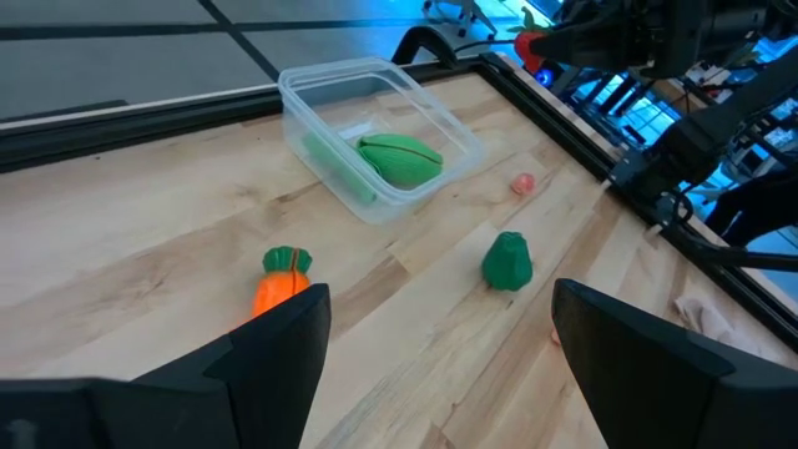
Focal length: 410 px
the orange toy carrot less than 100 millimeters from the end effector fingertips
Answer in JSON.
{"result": false}
